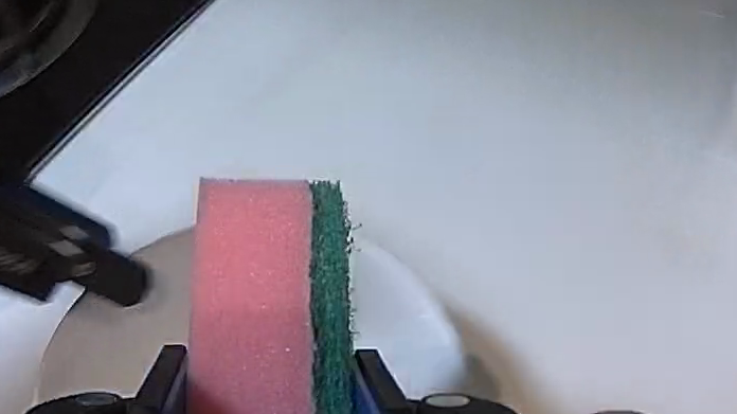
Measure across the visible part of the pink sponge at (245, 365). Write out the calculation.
True span ≈ 2.3 cm
Opposite edges: (189, 365), (311, 365)
Span in pixels = 311 - 189 = 122 px
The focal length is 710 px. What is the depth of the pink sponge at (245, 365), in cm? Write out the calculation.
Depth = focal length · true span / span in pixels = 710 · 2.3 / 122 = 13.4 cm
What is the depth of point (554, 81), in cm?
40.8
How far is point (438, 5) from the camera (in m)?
0.461
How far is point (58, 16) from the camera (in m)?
0.468
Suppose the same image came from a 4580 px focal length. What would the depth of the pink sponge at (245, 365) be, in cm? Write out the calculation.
Depth = focal length · true span / span in pixels = 4580 · 2.3 / 122 = 86.3 cm
